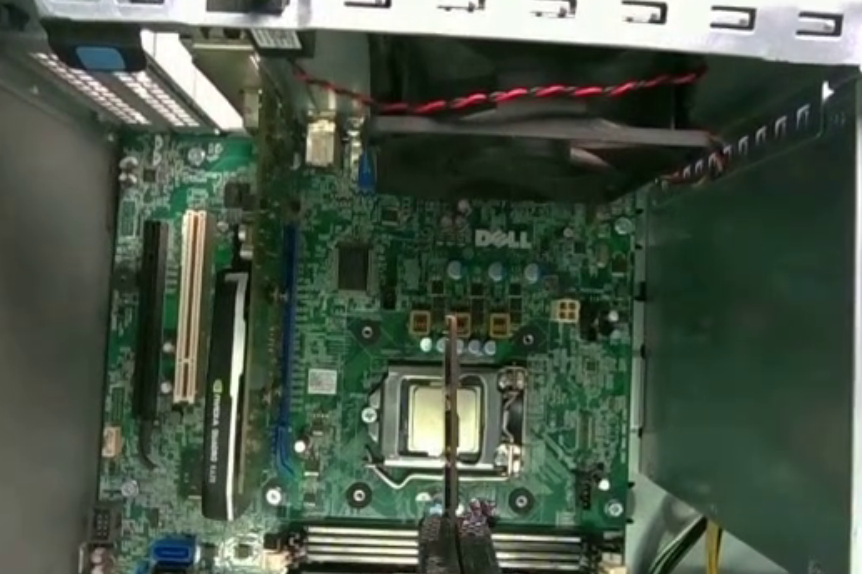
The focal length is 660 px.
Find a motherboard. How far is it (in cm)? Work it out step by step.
Position in the image: (284, 294)
Edge pixels: (106, 378), (630, 391)
Span in pixels = sqrt((630 - 106)^2 + (391 - 378)^2) = 524 px
Physical span ≈ 24.3 cm
Distance from the camera = focal length * physical span / span in pixels = 660 * 24.3 / 524 = 30.6 cm
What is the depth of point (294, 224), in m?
0.30
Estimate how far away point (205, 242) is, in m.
0.29
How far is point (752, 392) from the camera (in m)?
0.22
